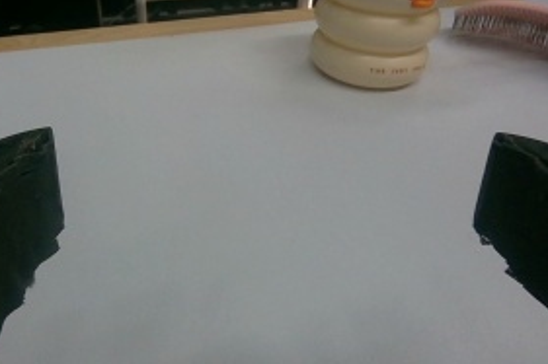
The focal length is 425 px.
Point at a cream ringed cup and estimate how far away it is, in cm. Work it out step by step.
Position in the image: (379, 20)
Edges: (314, 8), (439, 27)
Span in the image = sqrt((439 - 314)^2 + (27 - 8)^2) = 126 px
Real span ≈ 10.1 cm
Depth = focal length * real span / span in the image = 425 * 10.1 / 126 = 34.1 cm
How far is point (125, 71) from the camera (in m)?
0.375
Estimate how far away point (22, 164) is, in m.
0.075
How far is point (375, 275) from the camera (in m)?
0.204
